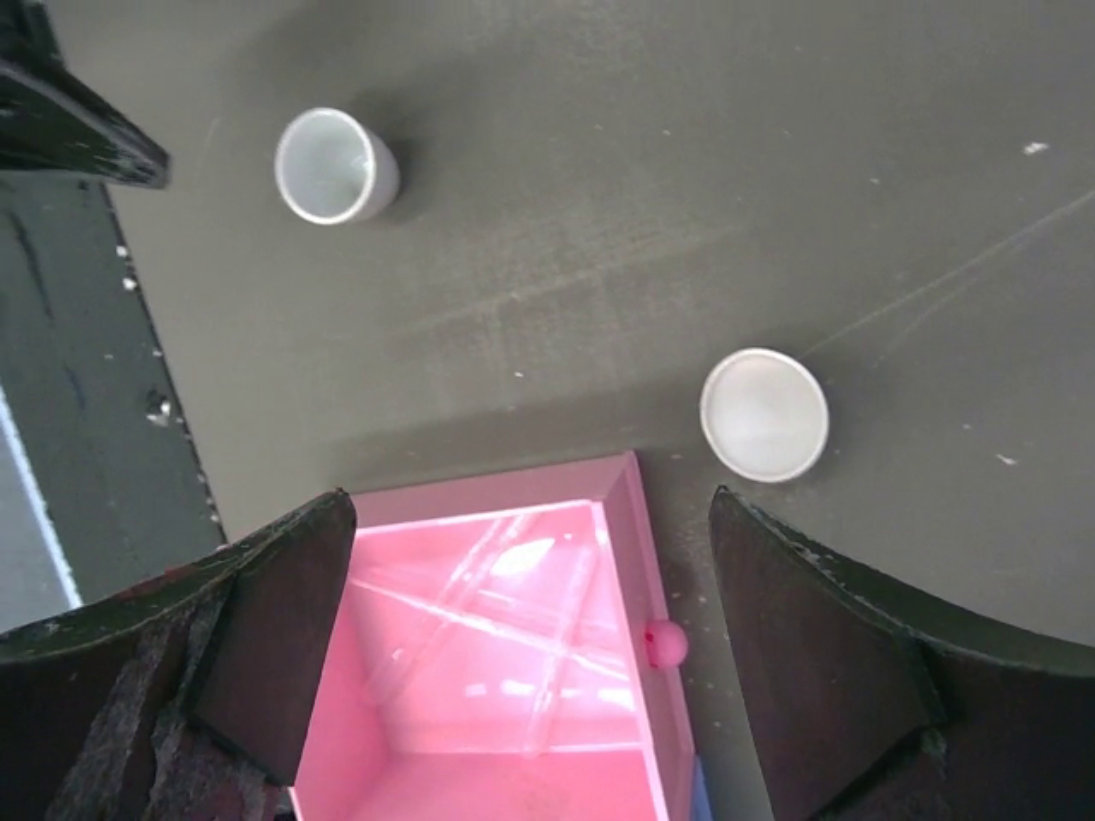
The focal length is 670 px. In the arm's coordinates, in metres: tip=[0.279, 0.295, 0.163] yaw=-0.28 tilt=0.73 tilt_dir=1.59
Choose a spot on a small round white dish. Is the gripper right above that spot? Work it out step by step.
Small round white dish: at (762, 402)
Where the gripper would land: (622, 403)
Offset right in the image ≈ 0.058 m
Offset up in the image ≈ 0.005 m
Image right, in the arm's axes = (cos(yaw), sin(yaw)) = (cos(-0.28), sin(-0.28)) = (0.961, -0.276)
Image up, in the arm's axes = (-sin(yaw), cos(yaw)) = (0.276, 0.961)
Move = offset right · image right + offset up · image up = 0.058 · (0.961, -0.276) + 0.005 · (0.276, 0.961) = (0.057, -0.011) m
Target = tip + move = (0.279, 0.295) + (0.057, -0.011) = (0.336, 0.284) m
Distance to move = √(0.057² + (-0.011)²) = 0.058 m
Lined up (within 0.02 m)? 0.058 ≥ 0.02, so no
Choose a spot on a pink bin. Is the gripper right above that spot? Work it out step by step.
Pink bin: at (500, 685)
Where the gripper would land: (622, 403)
Offset right in the image ≈ -0.055 m
Offset up in the image ≈ -0.144 m
Image right, in the arm's axes = (cos(yaw), sin(yaw)) = (cos(-0.28), sin(-0.28)) = (0.961, -0.276)
Image up, in the arm's axes = (-sin(yaw), cos(yaw)) = (0.276, 0.961)
Move = offset right · image right + offset up · image up = -0.055 · (0.961, -0.276) + (-0.144) · (0.276, 0.961) = (-0.093, -0.123) m
Target = tip + move = (0.279, 0.295) + (-0.093, -0.123) = (0.186, 0.172) m
Distance to move = √((-0.093)² + (-0.123)²) = 0.154 m
Lined up (within 0.02 m)? 0.154 ≥ 0.02, so no
